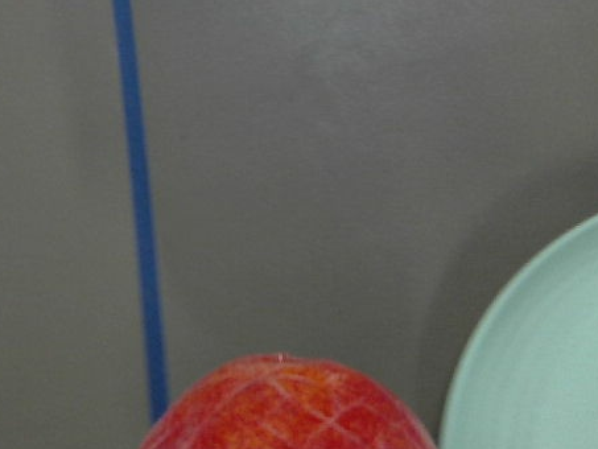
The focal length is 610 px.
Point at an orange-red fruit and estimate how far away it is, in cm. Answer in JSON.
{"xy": [271, 419], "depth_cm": 14.6}
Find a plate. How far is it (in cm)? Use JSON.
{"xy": [553, 398], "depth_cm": 25.6}
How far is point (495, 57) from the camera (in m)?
0.28
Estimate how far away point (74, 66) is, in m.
0.32
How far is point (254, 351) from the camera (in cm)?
28.5
